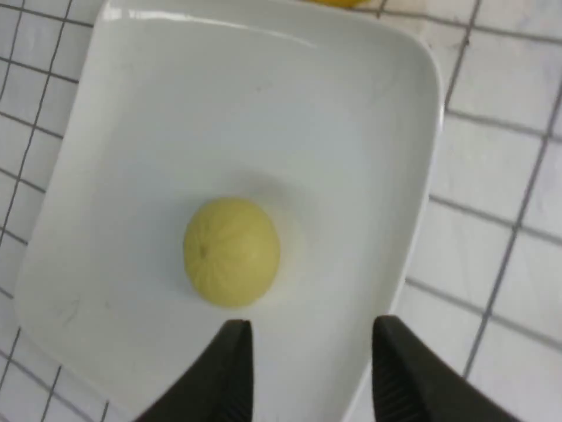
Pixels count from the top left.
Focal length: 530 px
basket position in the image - basket not found
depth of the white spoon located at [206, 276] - white spoon not visible
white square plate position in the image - [195, 117]
